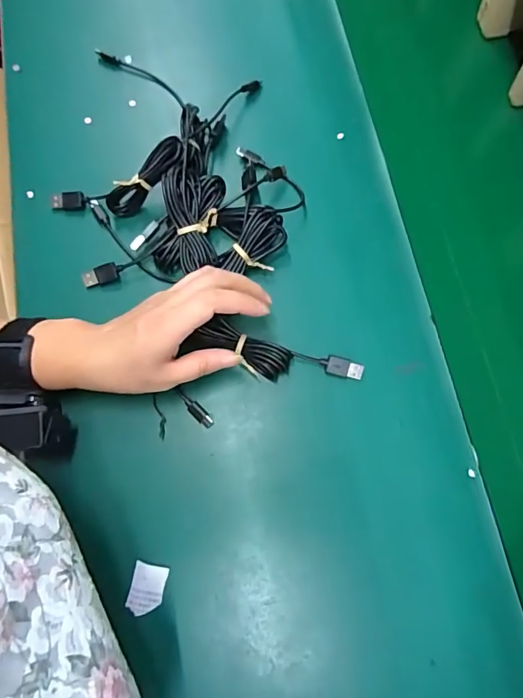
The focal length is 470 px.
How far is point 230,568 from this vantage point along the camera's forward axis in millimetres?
354

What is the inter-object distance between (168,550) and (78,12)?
0.538m

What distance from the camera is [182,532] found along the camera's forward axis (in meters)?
0.368

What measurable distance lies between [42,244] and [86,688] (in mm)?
348

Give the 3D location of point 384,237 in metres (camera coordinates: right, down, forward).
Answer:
(0.107, -0.097, 0.407)

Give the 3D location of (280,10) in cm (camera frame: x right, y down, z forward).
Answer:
(1.9, -34.7, 48.2)

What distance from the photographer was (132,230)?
1.417 feet

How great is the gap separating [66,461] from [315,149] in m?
0.359

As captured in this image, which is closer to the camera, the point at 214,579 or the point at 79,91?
the point at 214,579

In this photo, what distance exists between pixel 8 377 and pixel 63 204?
0.569 ft

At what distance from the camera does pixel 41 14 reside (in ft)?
1.627

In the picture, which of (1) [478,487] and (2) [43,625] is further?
(1) [478,487]

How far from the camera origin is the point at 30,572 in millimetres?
233

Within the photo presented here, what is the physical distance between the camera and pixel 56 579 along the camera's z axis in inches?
9.57

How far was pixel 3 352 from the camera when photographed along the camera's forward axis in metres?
0.336

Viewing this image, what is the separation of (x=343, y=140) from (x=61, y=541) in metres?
0.405

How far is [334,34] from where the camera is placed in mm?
458

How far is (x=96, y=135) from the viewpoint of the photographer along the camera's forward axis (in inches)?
17.84

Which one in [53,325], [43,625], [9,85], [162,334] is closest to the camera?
[43,625]

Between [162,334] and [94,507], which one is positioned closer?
[162,334]

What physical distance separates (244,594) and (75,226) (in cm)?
34.0

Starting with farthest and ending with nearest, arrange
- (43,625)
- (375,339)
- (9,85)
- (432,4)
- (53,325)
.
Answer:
(432,4) → (9,85) → (375,339) → (53,325) → (43,625)

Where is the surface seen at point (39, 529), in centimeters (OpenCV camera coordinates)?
(-11.8, 9.6, 25.1)
